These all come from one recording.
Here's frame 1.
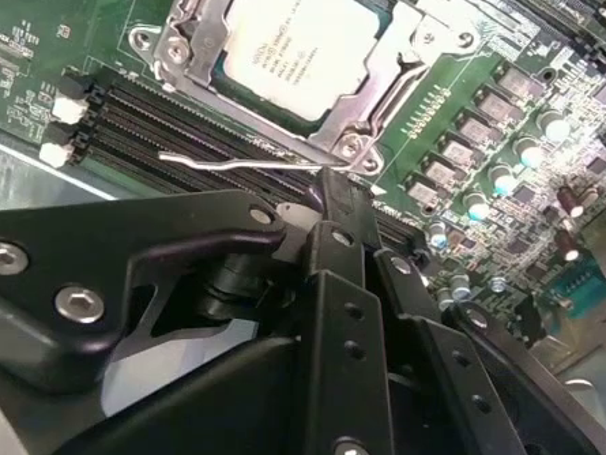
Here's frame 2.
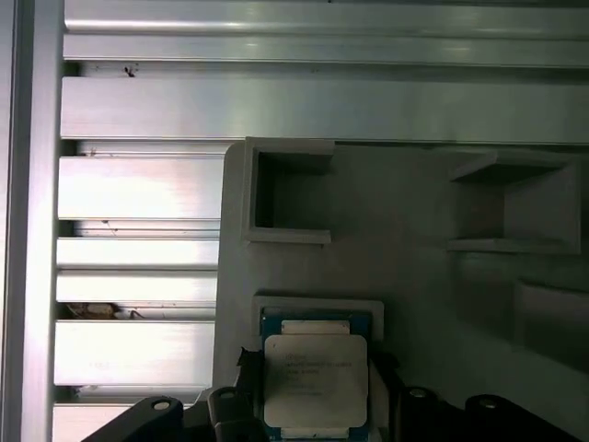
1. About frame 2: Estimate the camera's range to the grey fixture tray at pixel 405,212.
Around 17 cm
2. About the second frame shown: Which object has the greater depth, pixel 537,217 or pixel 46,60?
Pixel 46,60
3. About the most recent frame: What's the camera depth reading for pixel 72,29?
Around 18 cm
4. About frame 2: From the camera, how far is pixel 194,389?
Around 18 cm
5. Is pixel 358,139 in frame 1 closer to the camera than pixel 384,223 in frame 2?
No
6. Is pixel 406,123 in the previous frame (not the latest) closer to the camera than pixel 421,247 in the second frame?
No
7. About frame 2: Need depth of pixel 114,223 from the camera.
Around 18 cm
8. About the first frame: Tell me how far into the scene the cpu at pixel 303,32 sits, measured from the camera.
Around 18 cm
